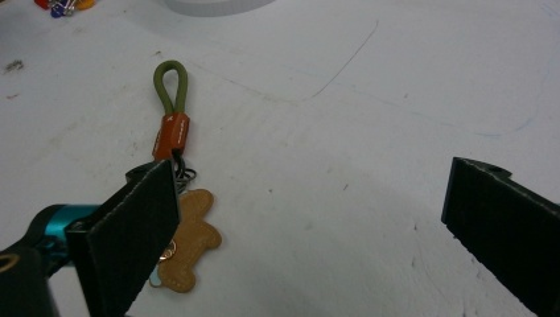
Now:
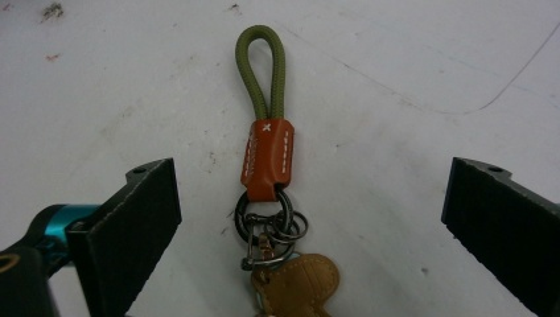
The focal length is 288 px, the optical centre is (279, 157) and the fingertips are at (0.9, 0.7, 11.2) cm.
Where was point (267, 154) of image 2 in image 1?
[169, 134]
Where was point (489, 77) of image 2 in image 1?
[319, 79]
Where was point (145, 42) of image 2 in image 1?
[90, 80]
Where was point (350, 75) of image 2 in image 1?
[233, 87]
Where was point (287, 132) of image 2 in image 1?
[183, 120]
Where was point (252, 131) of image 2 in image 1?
[161, 123]
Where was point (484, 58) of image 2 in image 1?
[316, 69]
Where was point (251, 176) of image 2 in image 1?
[158, 148]
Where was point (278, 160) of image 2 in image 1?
[175, 136]
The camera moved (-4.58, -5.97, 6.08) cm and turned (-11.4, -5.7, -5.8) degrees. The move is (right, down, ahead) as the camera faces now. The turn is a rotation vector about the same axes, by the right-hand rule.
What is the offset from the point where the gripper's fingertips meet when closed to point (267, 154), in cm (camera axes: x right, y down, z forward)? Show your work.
Same point in image 1: (169, 134)
Lens distortion: small
With the camera's turn undone = (169, 134) rotated by (11.4, 5.7, 5.8) degrees = (203, 67)
Disparity in y = 67 - 154 = -87 px
Pixels from centre = 67 - 157 = -90 px
Depth = (focal length × move down - pixels from centre × move ahead) / disparity = (288 × (-5.97) - (-90) × 6.08) / (-87) = (-1719.36 - (-547.2)) / (-87) = -1172.16 / (-87) = 13.5 cm
Right of the camera = (x - centre x) × depth / focal length = (267 - 279) × 13.5 / 288 = -0.6 cm
Down from the camera = (y - centre y) × depth / focal length = (154 - 157) × 13.5 / 288 = -0.1 cm
From the fingertips = (right, down, depth) - fingertips = (-0.6, -0.1, 13.5) - (0.9, 0.7, 11.2) = (-1.5, -0.8, 2.3) cm
Between the fingers? no
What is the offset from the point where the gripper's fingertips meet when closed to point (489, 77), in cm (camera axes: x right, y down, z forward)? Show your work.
Same point in image 1: (319, 79)
Lens distortion: small
With the camera's turn undone = (319, 79) rotated by (11.4, 5.7, 5.8) degrees = (365, 17)
Disparity in x = 365 - 489 = -124 px
Pixels from centre = 365 - 279 = 86 px
Depth = (focal length × move right - pixels from centre × move ahead) / disparity = (288 × (-4.58) - 86 × 6.08) / (-124) = (-1319.04 - 522.88) / (-124) = -1841.92 / (-124) = 14.9 cm
Right of the camera = (x - centre x) × depth / focal length = (489 - 279) × 14.9 / 288 = 10.9 cm
Down from the camera = (y - centre y) × depth / focal length = (77 - 157) × 14.9 / 288 = -4.1 cm
From the fingertips = (right, down, depth) - fingertips = (10.9, -4.1, 14.9) - (0.9, 0.7, 11.2) = (10.0, -4.8, 3.7) cm
Between the fingers? no
